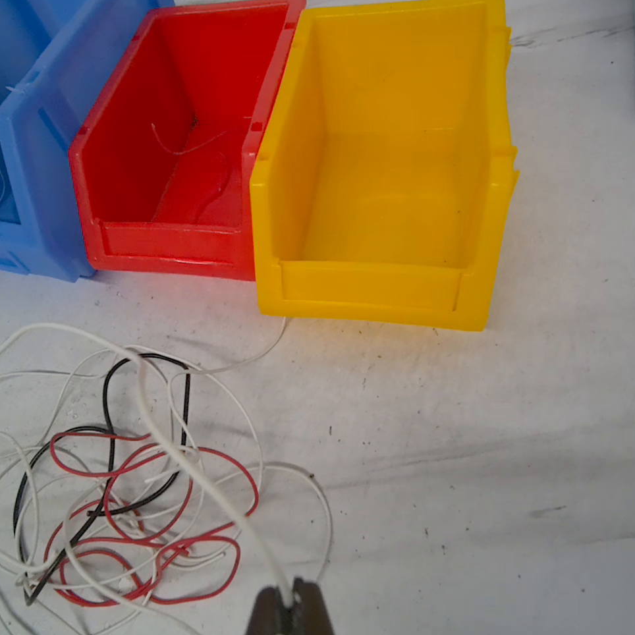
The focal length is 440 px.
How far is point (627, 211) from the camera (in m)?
0.27
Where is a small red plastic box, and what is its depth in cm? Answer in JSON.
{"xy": [163, 152], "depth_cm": 34.2}
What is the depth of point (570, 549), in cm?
19.6
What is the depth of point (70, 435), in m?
0.27
